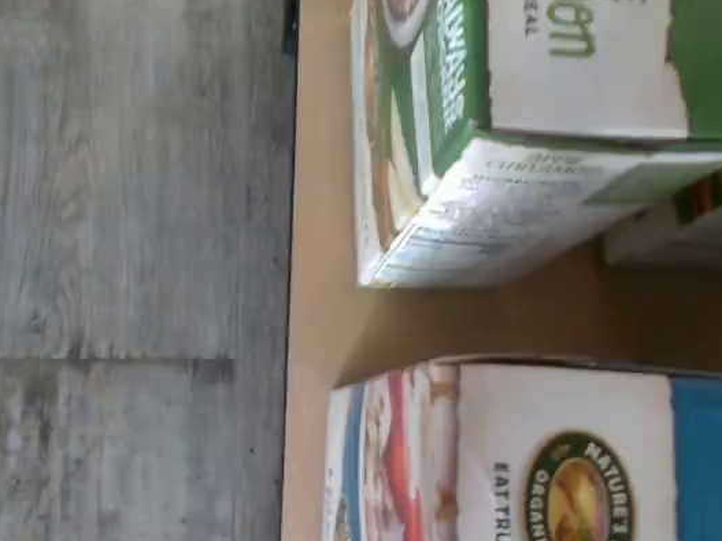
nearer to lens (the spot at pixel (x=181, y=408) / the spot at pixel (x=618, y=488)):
the spot at pixel (x=618, y=488)
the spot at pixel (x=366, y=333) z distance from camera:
36 centimeters
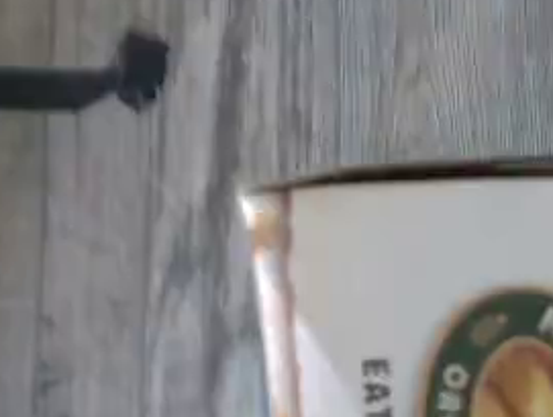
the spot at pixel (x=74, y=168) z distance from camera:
55 centimeters
